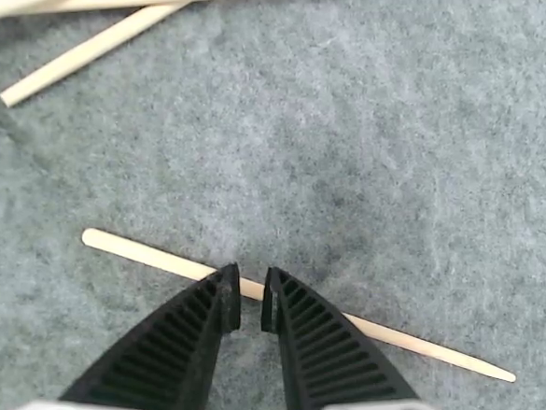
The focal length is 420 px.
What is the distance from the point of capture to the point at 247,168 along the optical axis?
15.7 centimetres

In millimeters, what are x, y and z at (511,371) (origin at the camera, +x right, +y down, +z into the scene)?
(107, 75, 190)

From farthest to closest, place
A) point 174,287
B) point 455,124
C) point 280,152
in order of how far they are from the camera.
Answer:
point 455,124 → point 280,152 → point 174,287

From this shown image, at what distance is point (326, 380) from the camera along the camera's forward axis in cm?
8.6

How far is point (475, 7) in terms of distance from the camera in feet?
0.71

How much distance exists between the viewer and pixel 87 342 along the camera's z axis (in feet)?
0.42

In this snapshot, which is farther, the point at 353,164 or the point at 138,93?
the point at 353,164

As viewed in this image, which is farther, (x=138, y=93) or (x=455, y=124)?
(x=455, y=124)

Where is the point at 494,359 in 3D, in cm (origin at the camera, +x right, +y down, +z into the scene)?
(9.8, 6.9, 18.7)

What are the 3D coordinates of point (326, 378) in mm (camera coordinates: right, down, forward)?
(11, 36, 86)

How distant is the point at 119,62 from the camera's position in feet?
0.48

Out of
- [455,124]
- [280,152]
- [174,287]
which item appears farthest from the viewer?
[455,124]

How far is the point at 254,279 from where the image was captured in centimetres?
15.1

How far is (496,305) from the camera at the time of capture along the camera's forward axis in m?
0.19

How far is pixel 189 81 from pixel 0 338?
0.333ft

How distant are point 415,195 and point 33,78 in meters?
0.15

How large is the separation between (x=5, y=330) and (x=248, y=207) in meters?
0.08

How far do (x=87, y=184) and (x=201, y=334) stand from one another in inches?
2.62

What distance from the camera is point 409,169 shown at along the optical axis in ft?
0.61

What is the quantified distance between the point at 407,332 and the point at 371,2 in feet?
0.48

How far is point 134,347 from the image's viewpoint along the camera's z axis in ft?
0.30

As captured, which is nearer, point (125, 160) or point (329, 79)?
point (125, 160)

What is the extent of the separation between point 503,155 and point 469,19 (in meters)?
0.07
